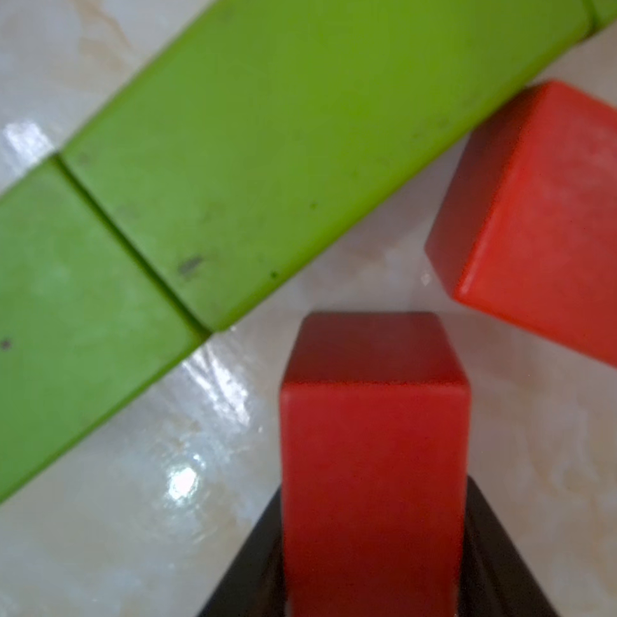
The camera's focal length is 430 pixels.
The green block located at (32,327) - right of the hand or not? Yes or no?
No
how much do we translate the arm in the plane normal to the approach direction to target the red block located at (600,236)
Use inches.
Right: 1.2 inches, up: 2.6 inches
At what distance from the camera does the green block located at (32,327) appear in inches?
2.2 inches
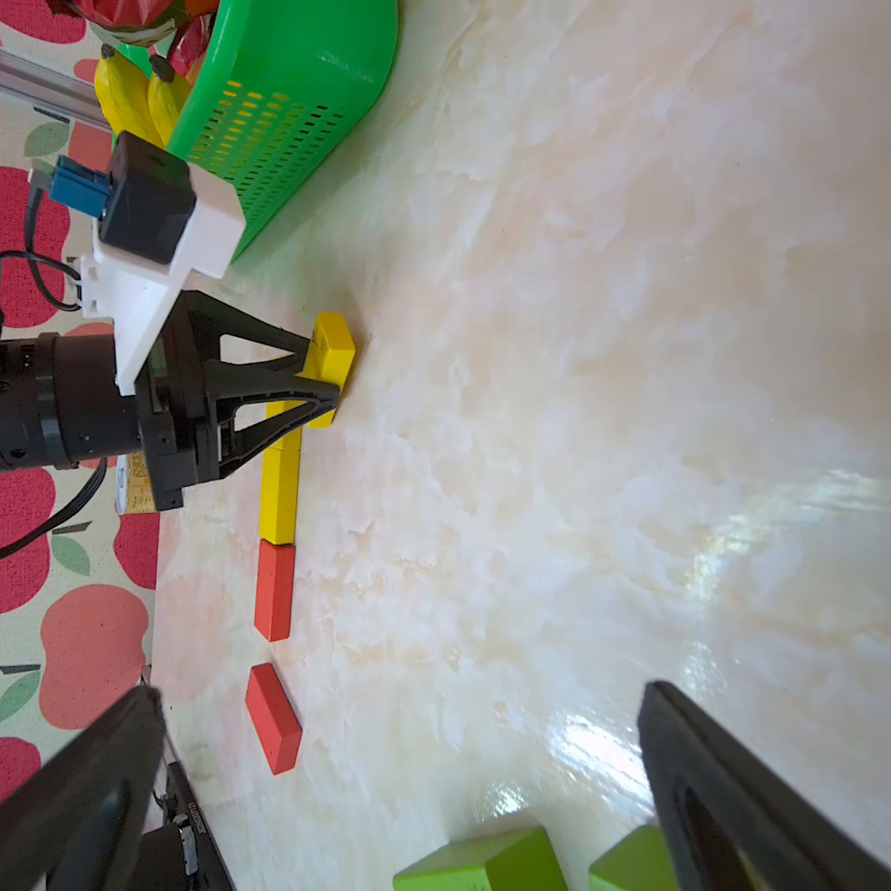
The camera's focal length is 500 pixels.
The yellow block located at (280,533) - right of the hand or not? Yes or no?
No
how much do we translate the arm in the plane normal to the approach direction to target the red block located at (280,731)
Use inches.
Left: 2.9 inches, down: 8.5 inches
At what distance from the camera does the red block located at (280,731) appear in inches?
12.7 inches
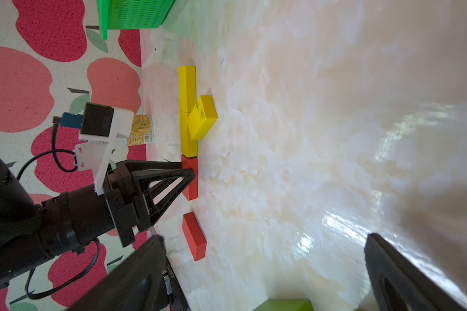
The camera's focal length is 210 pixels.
The red block located at (197,242) - right of the hand or not? Yes or no?
No
how much do we translate the arm in the plane normal to the approach direction to target the green building block located at (274,306)
Use inches.
Right: 0.4 inches, down: 4.1 inches
At what distance from the camera does the green building block located at (274,306) appear in inches?
6.6 inches
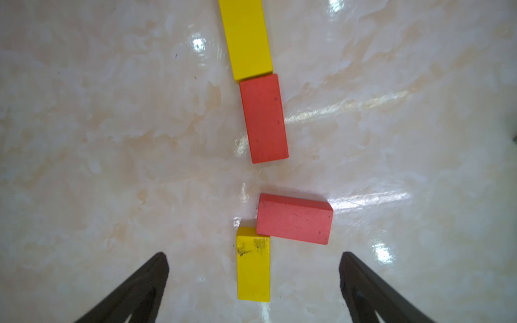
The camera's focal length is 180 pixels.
The red block located at (297,219) - right of the hand or not? Yes or no?
Yes
At what distance from the camera does the red block located at (297,219) appear in inches?
5.9 inches
